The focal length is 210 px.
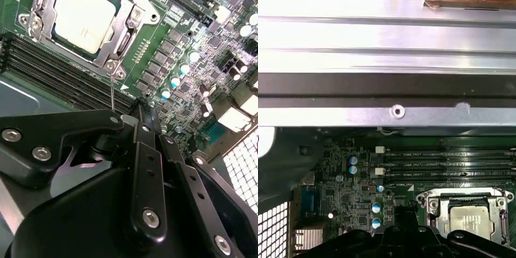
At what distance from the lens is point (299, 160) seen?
13.5 cm

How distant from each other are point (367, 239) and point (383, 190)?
11.6 cm

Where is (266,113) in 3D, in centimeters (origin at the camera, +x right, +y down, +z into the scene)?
(-4.1, -0.5, 7.4)

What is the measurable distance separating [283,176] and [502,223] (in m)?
0.210

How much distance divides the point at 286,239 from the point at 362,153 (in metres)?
0.099

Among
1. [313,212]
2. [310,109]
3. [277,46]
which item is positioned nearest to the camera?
[310,109]

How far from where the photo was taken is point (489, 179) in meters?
0.220

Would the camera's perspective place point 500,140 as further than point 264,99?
Yes

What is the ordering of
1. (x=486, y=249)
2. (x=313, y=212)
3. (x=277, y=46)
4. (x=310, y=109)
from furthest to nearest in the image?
1. (x=277, y=46)
2. (x=313, y=212)
3. (x=486, y=249)
4. (x=310, y=109)

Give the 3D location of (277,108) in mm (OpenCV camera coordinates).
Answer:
(-38, -7, 74)

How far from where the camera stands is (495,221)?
0.689ft

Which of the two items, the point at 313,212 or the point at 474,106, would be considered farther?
the point at 313,212

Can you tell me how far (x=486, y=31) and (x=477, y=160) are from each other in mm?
163

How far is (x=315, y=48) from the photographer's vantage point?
24.8 centimetres

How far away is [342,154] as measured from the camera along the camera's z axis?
223 mm

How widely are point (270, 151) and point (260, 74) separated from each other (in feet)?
0.088

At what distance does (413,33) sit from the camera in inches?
10.20

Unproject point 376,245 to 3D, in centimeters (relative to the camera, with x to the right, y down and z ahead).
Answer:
(-0.5, 5.6, 10.1)

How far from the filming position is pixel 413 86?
0.244 ft

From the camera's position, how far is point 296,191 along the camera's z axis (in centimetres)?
19.3

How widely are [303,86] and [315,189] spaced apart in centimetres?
16.7

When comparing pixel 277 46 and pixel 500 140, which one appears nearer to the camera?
pixel 500 140

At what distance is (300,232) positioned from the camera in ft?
0.601
